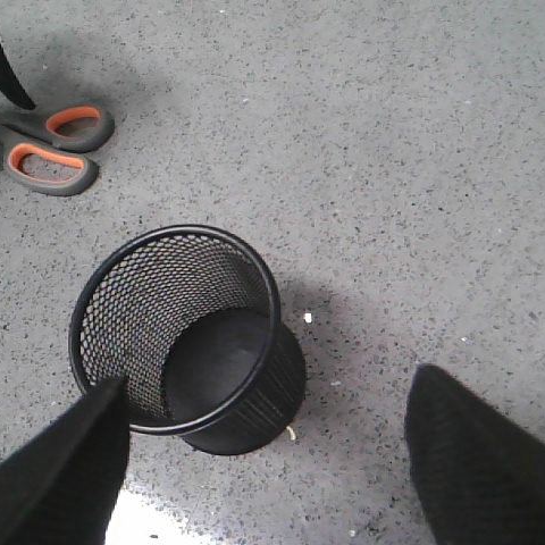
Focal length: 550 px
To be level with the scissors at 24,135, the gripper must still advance 32.8 cm.
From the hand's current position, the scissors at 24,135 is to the left.
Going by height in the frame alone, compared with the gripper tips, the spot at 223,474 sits lower.
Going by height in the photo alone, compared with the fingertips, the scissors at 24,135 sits higher.
